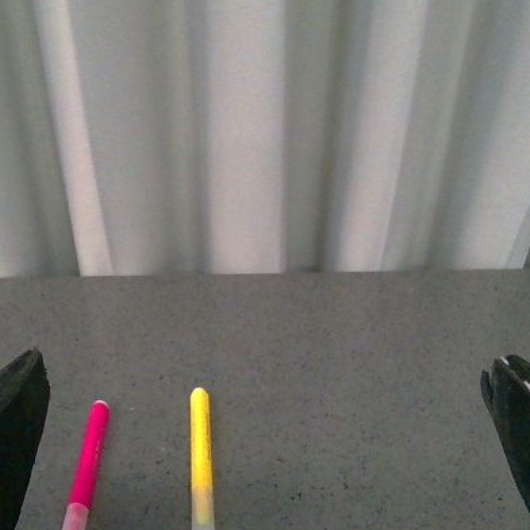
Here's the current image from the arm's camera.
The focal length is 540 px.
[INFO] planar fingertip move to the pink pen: Left 102 mm, down 268 mm
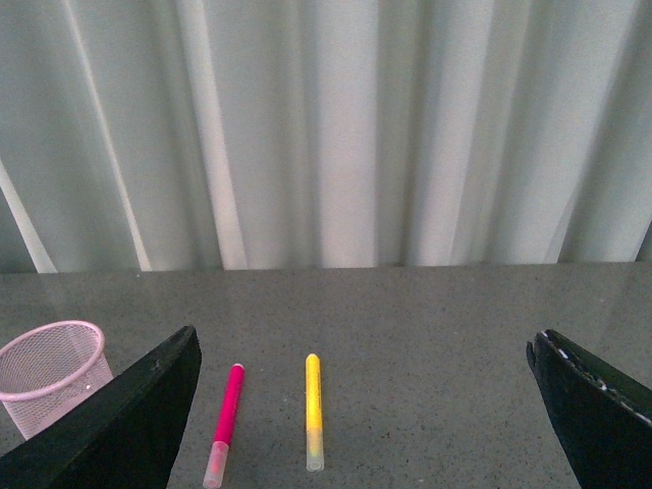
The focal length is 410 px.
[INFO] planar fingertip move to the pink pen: Left 105 mm, down 269 mm
